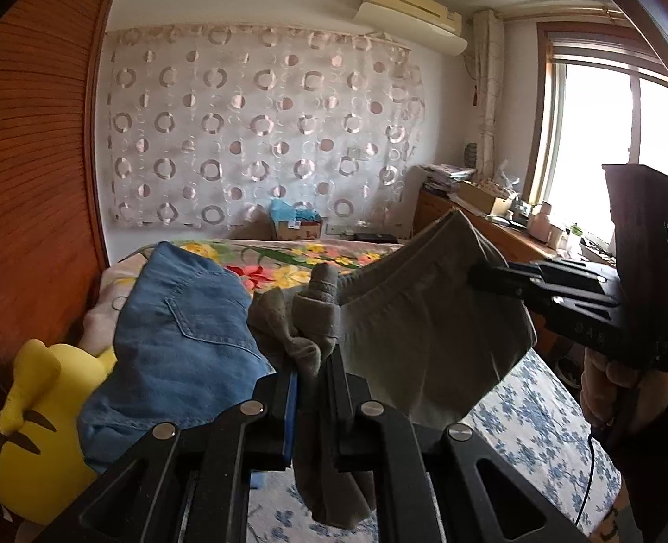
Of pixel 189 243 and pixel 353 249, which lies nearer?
pixel 189 243

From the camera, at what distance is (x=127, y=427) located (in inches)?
6.02

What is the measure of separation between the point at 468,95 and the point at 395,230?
1.478 meters

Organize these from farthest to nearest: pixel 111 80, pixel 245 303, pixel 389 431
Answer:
pixel 111 80
pixel 245 303
pixel 389 431

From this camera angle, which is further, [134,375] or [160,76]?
[160,76]

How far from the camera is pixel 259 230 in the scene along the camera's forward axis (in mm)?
2073

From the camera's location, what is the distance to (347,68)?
66.79 inches

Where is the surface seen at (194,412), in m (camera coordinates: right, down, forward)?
(-0.111, 0.112, 0.191)

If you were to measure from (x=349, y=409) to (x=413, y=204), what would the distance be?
8.109ft

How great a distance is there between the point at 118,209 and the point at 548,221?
2.974 meters

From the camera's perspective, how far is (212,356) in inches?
9.30

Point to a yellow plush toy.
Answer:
[33,436]

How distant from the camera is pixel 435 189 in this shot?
2224 millimetres

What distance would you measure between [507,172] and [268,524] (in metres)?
2.429

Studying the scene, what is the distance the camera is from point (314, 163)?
1983 millimetres

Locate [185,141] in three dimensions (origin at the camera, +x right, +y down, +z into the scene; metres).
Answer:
(-0.987, -0.906, 1.632)

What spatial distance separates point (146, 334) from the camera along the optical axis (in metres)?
0.227

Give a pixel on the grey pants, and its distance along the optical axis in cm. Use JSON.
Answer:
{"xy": [417, 344], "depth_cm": 15.2}

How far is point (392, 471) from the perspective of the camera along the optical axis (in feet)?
0.164
